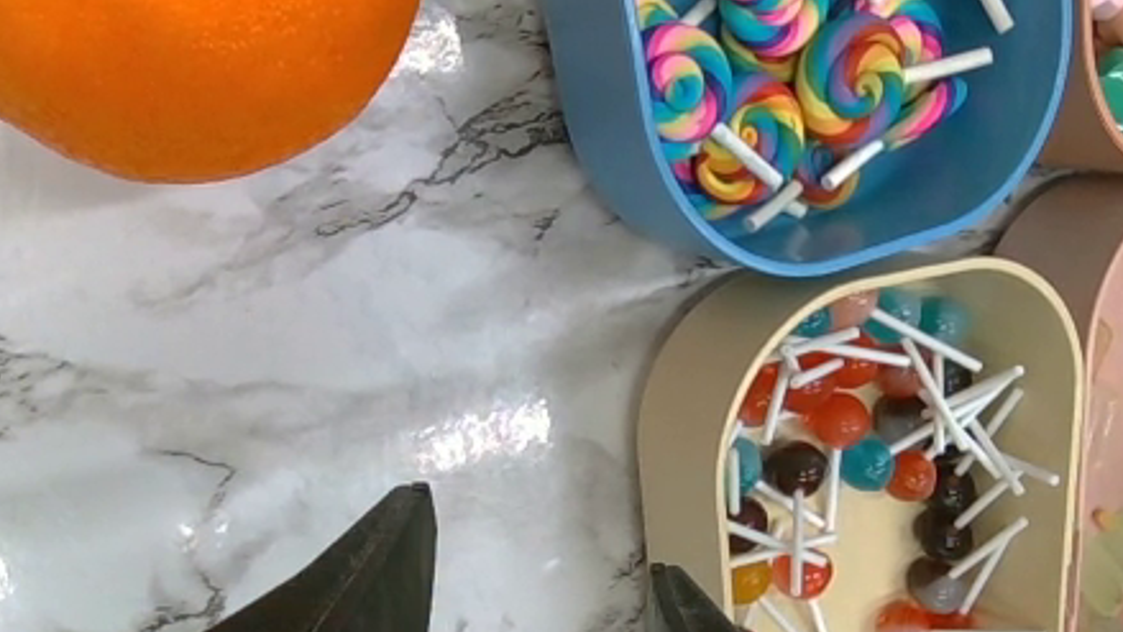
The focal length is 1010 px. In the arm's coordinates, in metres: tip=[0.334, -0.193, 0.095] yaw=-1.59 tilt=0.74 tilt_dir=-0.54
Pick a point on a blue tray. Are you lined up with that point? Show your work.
Blue tray: at (934, 188)
Spot straight below the gripper: (401, 469)
Offset right in the picture ≈ 0.114 m
Offset up in the picture ≈ 0.059 m
Picture right, in the arm's axes = (cos(yaw), sin(yaw)) = (cos(-1.59), sin(-1.59)) = (-0.019, -1.000)
Picture up, in the arm's axes = (-sin(yaw), cos(yaw)) = (1.000, -0.019)
Move = offset right · picture right + offset up · picture up = 0.114 · (-0.019, -1.000) + 0.059 · (1.000, -0.019) = (0.057, -0.115) m
New position = tip + move = (0.334, -0.193) + (0.057, -0.115) = (0.391, -0.308) m
Distance to move = √(0.057² + (-0.115)²) = 0.128 m
Lined up (within 0.02 m)? 0.128 ≥ 0.02, so no
